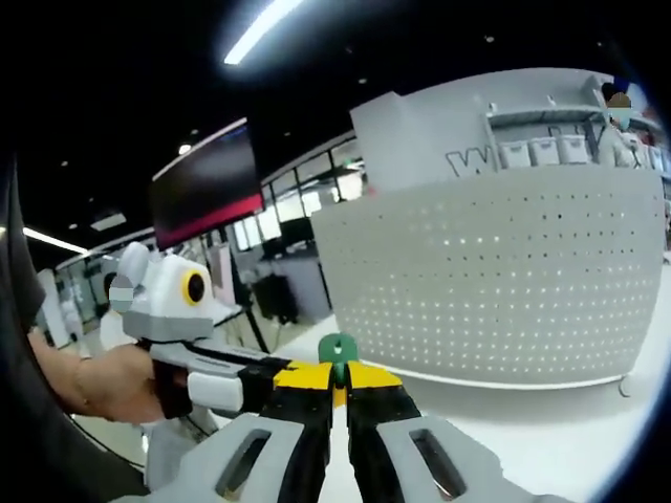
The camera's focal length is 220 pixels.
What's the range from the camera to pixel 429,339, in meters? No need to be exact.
Maybe 0.37 m.
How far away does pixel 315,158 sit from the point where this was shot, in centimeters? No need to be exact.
Its depth is about 412 cm.
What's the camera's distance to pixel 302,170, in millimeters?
Somewhere near 4406 mm.
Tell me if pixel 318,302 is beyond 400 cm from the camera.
no
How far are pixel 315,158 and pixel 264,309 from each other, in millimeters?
Straight line: 3041 mm.
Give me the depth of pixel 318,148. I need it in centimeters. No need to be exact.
394 cm from the camera.
